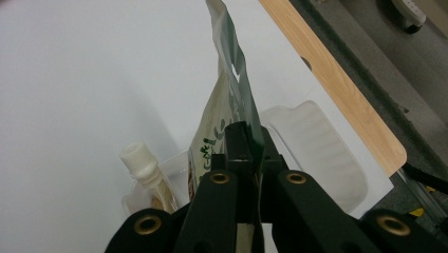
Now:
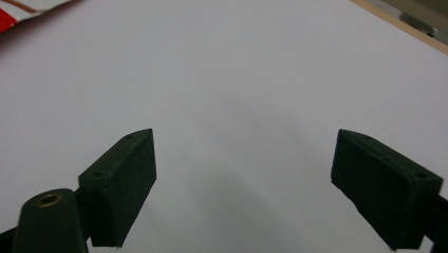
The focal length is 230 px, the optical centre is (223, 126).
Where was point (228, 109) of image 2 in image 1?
[110, 55]
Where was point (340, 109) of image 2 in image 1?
[178, 69]
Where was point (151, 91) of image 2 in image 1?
[73, 38]
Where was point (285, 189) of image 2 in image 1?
[117, 97]
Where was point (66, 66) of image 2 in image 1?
[33, 15]
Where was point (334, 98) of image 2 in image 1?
[179, 63]
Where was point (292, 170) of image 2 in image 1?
[126, 91]
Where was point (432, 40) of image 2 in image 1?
[313, 40]
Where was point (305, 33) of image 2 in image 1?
[193, 18]
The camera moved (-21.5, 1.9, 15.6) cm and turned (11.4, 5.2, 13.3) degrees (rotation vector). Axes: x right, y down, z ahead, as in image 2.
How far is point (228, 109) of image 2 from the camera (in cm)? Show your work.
Same point in image 1: (110, 55)
Lens distortion: small
With the camera's turn undone = (110, 55) rotated by (-11.4, -5.2, -13.3) degrees = (78, 131)
Disparity in x = 78 - 228 = -150 px
Pixels from centre = 78 - 223 = -145 px
Depth = (focal length * move right - pixels from centre * move ahead) / disparity = (230 * (-21.5) - (-145) * 15.6) / (-150) = (-4945 - (-2262)) / (-150) = -2683 / (-150) = 17.9 cm
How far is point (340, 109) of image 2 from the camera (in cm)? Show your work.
Same point in image 1: (178, 69)
Lens distortion: small
With the camera's turn undone = (178, 69) rotated by (-11.4, -5.2, -13.3) degrees = (151, 129)
Disparity in x = 151 - 340 = -189 px
Pixels from centre = 151 - 223 = -72 px
Depth = (focal length * move right - pixels from centre * move ahead) / disparity = (230 * (-21.5) - (-72) * 15.6) / (-189) = (-4945 - (-1123.2)) / (-189) = -3821.8 / (-189) = 20.2 cm
